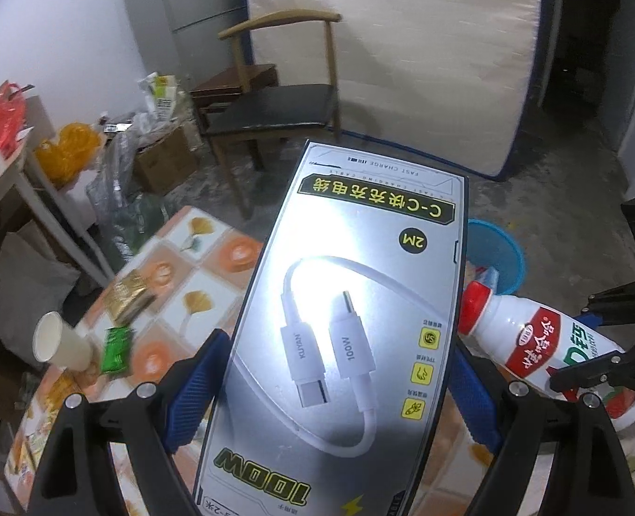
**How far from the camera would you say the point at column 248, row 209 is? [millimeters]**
1176 millimeters

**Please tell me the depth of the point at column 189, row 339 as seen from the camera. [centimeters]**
32.7 centimeters

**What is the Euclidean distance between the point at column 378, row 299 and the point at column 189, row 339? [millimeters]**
306 millimeters

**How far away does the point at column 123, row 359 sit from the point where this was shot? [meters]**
0.300 meters

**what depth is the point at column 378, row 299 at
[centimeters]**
9.8 centimeters

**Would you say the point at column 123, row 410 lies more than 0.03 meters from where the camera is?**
yes

